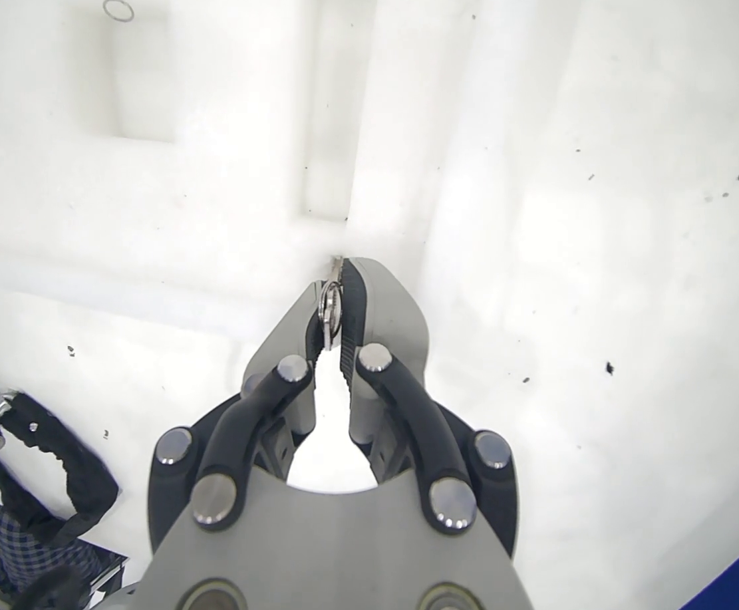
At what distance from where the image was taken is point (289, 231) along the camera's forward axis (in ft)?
0.49

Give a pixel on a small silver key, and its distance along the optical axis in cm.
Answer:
(329, 310), 11.4 cm

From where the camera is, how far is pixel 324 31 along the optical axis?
0.11 metres

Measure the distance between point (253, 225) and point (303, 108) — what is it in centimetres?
5.8

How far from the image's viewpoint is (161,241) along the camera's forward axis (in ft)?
0.51

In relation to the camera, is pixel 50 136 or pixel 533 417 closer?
pixel 50 136

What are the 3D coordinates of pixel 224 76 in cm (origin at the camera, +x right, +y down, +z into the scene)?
(-5.9, -9.3, 11.7)

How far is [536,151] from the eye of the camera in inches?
5.29

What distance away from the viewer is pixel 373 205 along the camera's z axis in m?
0.14

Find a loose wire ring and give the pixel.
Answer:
(118, 10)

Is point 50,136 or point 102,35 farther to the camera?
point 50,136

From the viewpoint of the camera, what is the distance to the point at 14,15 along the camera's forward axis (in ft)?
0.34

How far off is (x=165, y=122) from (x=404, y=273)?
131mm

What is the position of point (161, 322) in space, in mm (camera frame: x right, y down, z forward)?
(-132, 12, 189)

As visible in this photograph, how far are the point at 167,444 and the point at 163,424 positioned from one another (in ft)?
0.66

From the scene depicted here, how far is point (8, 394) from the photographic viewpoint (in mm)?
233

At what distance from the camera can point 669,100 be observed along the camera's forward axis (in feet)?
0.40

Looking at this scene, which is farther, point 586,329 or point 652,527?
point 652,527

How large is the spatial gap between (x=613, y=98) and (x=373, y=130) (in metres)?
0.10
